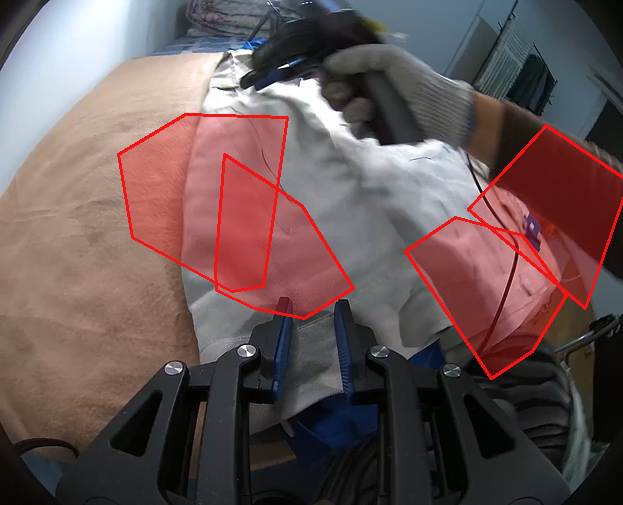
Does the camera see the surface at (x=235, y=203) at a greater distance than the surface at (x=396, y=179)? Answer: no
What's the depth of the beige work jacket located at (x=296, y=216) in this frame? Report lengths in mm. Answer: 160 millimetres
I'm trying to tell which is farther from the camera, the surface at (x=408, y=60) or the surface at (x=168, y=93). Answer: the surface at (x=168, y=93)
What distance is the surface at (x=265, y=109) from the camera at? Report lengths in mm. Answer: 222 millimetres
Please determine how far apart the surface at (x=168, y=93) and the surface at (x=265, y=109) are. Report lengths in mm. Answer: 188 millimetres
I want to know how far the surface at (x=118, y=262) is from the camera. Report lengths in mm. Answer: 117 millimetres
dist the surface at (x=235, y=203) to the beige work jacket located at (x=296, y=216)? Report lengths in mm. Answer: 43 millimetres
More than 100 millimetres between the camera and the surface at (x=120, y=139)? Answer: yes
